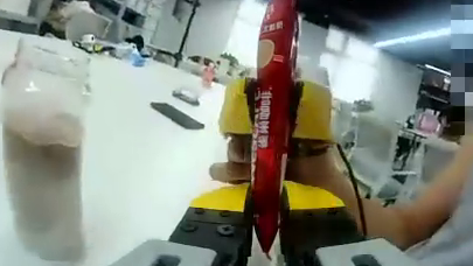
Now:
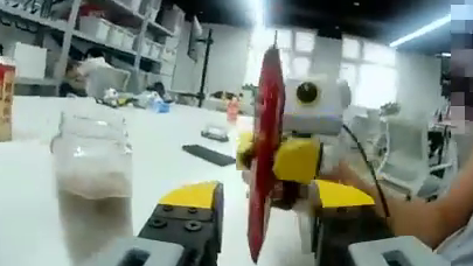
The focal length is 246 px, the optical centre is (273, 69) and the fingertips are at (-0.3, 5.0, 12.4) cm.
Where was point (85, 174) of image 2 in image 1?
[35, 113]
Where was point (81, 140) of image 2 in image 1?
[35, 74]
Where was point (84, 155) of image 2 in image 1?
[36, 91]
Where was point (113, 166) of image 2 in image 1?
[66, 107]
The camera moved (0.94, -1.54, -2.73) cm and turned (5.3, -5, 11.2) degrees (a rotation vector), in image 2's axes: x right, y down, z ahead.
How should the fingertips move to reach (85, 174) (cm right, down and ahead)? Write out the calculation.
Same point in image 1: (35, 113)
Lens distortion: too large to triangulate
Depth by eye ≈ 13.0 cm
Right of the camera ≈ -13.9 cm
Down from the camera ≈ 7.8 cm
Offset = (right, down, depth) - fingertips = (-13.9, 7.8, 13.0) - (-0.3, 5.0, 12.4) = (-13.6, 2.8, 0.6) cm
Is that point where the fingertips would close? no
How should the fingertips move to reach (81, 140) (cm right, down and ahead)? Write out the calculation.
Same point in image 1: (35, 74)
Lens distortion: too large to triangulate
Depth by eye ≈ 14.1 cm
Right of the camera ≈ -14.8 cm
Down from the camera ≈ 5.5 cm
Offset = (right, down, depth) - fingertips = (-14.8, 5.5, 14.1) - (-0.3, 5.0, 12.4) = (-14.5, 0.5, 1.7) cm
Is that point where the fingertips would close? no
